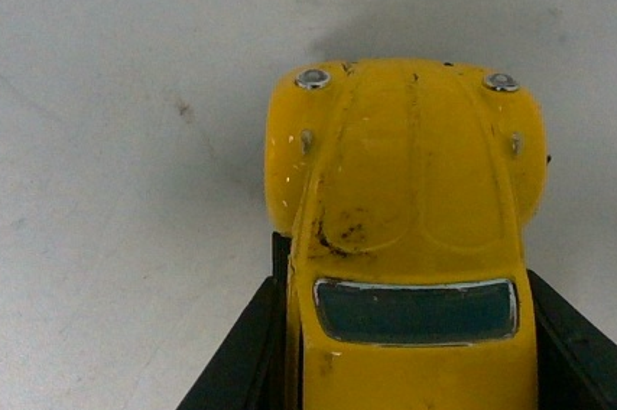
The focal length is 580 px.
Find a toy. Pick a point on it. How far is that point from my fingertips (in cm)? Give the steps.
Where the fingertips would meet: at (370, 290), depth ≈ 10.0 cm
Toy: at (405, 227), depth ≈ 8.2 cm
Forward = object depth − fingertip depth = 8.2 − 10.0 = -1.8 cm
Right of the fingertips ≈ 0.3 cm
Down from the fingertips ≈ -1.3 cm
Total distance = √(forward² + right² + down²) = √((-1.8)² + 0.3² + (-1.3)²) = 2.2 cm
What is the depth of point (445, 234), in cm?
8.2
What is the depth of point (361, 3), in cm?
11.0
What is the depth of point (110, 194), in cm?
10.6
